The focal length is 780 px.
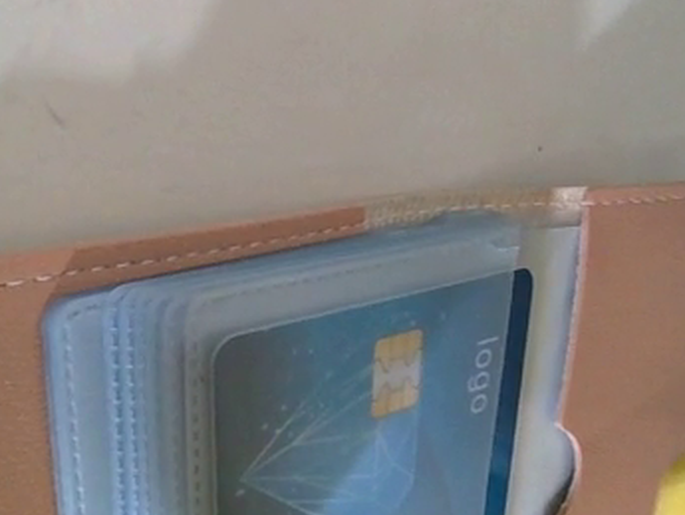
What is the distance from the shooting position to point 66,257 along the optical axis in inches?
3.18

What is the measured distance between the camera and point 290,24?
9.8cm

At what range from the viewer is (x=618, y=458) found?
14.7 centimetres

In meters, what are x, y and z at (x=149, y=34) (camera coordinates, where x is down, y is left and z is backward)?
(-0.024, 0.021, -0.086)

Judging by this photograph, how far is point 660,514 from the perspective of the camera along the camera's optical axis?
118 millimetres

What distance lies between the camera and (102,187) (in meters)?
0.086

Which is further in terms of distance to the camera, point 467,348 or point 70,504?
point 467,348

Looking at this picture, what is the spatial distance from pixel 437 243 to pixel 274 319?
0.087 ft

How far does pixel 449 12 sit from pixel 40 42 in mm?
60

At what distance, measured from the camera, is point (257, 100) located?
0.097 meters

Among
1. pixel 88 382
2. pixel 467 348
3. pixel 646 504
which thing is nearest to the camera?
pixel 88 382

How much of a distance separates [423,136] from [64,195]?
5.5 centimetres

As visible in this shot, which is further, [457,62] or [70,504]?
[457,62]

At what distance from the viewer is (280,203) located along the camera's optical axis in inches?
4.04

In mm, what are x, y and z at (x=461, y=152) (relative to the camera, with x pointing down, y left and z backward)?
(-16, -18, -123)

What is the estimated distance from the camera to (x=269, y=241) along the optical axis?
0.099 m

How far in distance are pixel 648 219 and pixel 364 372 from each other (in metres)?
0.065

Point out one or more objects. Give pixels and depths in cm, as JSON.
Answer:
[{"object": "light blue credit card", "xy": [350, 442], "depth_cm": 9.9}]
